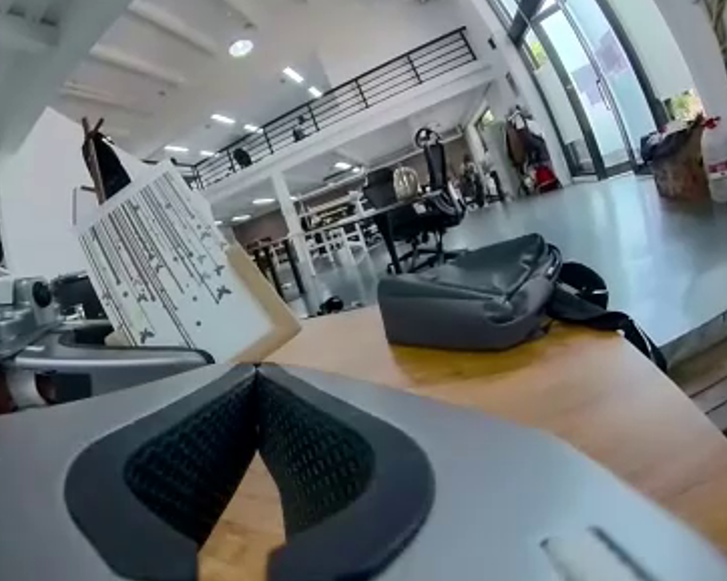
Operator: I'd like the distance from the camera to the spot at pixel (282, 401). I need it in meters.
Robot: Somewhere near 0.095 m.
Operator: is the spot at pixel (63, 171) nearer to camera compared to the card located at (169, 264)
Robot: no
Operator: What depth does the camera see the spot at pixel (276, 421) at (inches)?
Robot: Estimated at 3.9 in.
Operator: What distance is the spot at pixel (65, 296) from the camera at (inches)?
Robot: It's roughly 77.9 in from the lens.
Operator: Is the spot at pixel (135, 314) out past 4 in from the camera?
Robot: yes
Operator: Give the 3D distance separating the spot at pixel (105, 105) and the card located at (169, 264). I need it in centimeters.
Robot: Roughly 706.4 cm in a straight line.
